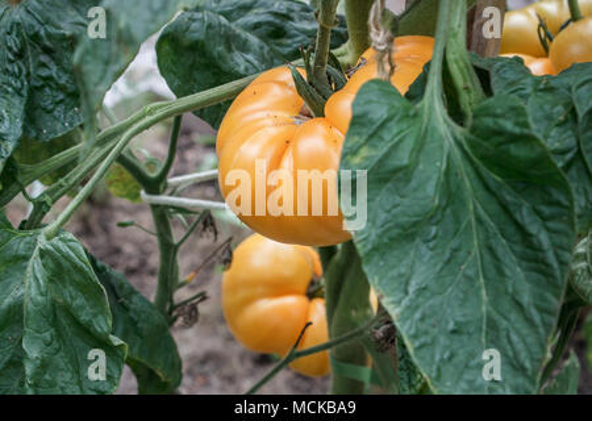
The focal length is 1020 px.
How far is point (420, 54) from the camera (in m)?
0.447
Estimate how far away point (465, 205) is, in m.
0.389
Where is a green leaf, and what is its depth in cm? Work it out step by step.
Position in the image: (462, 234)
Opposite edges: (388, 84), (512, 392)
Apparent size = sqrt((512 - 388)^2 + (392 - 84)^2) = 332 px
Actual size: about 12.5 cm
Depth = focal length * actual size / apparent size = 1020 * 12.5 / 332 = 38.4 cm
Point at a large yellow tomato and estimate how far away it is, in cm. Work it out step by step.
Position in the image: (295, 148)
Opposite edges: (240, 216), (400, 37)
Apparent size = sqrt((400 - 240)^2 + (216 - 37)^2) = 240 px
Actual size: about 10.3 cm
Depth = focal length * actual size / apparent size = 1020 * 10.3 / 240 = 43.8 cm
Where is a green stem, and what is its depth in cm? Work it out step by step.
Position in the image: (108, 144)
Opposite edges: (0, 204), (255, 75)
Apparent size = sqrt((255 - 0)^2 + (204 - 75)^2) = 286 px
Actual size: about 13.9 cm
Depth = focal length * actual size / apparent size = 1020 * 13.9 / 286 = 49.6 cm
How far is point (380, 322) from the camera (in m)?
0.562
